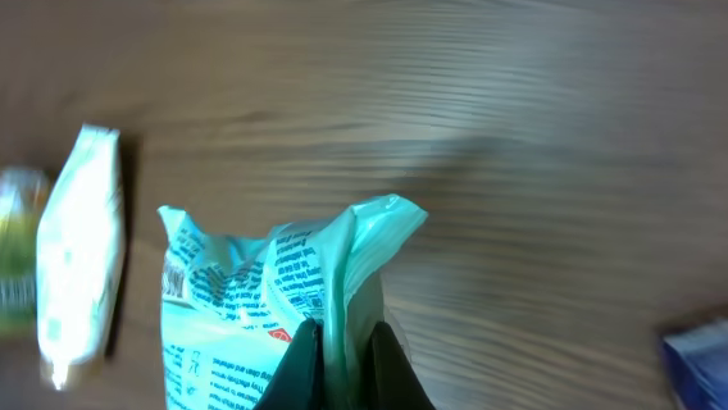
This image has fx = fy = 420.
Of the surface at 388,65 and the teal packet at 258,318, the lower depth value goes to the teal packet at 258,318.
